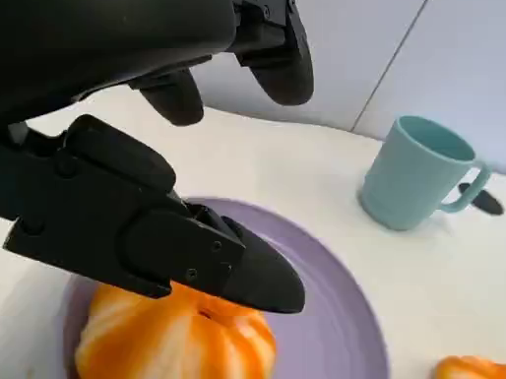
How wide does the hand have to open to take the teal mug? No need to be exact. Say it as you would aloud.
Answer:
One hundred millimetres
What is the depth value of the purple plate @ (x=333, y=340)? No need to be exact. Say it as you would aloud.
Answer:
Two hundred sixty-two millimetres
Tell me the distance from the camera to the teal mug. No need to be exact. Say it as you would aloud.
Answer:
Three hundred thirty-eight millimetres
